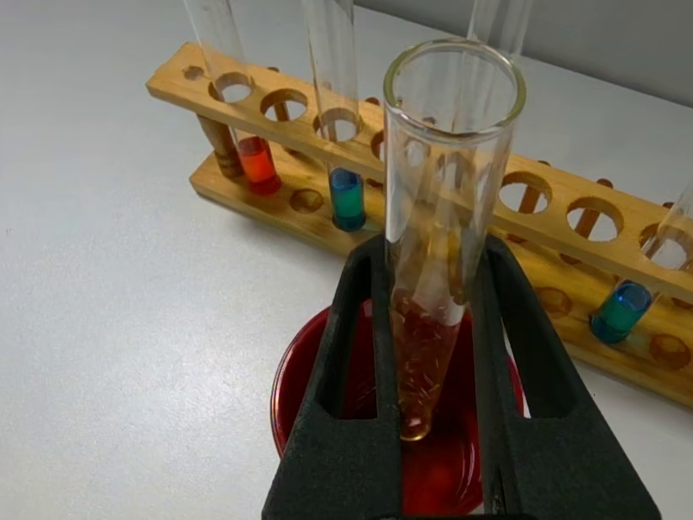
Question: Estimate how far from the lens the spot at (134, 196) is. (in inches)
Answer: 13.9 in

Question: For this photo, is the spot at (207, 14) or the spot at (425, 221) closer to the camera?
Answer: The spot at (425, 221)

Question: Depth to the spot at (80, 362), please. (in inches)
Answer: 11.4 in

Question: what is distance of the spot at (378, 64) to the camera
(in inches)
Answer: 16.2 in

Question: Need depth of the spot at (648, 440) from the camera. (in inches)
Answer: 9.7 in

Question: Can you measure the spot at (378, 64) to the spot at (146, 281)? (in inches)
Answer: 9.1 in

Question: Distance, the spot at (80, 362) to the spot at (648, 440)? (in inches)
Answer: 11.2 in

